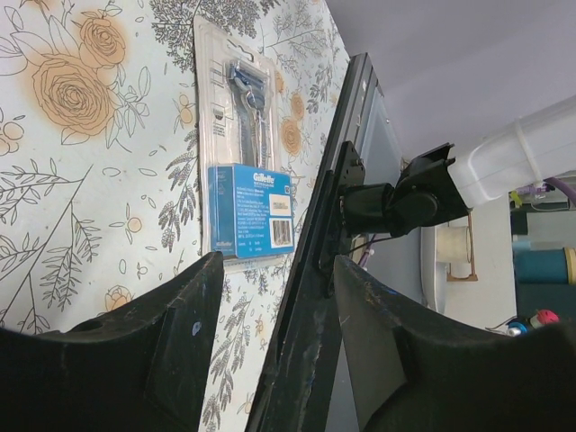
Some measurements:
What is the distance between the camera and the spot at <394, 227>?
about 402 millimetres

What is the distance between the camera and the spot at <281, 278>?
about 338 millimetres

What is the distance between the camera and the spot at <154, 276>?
about 221 millimetres

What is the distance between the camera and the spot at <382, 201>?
about 411 millimetres

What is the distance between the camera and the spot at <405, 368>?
about 64 millimetres

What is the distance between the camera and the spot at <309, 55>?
about 416 millimetres

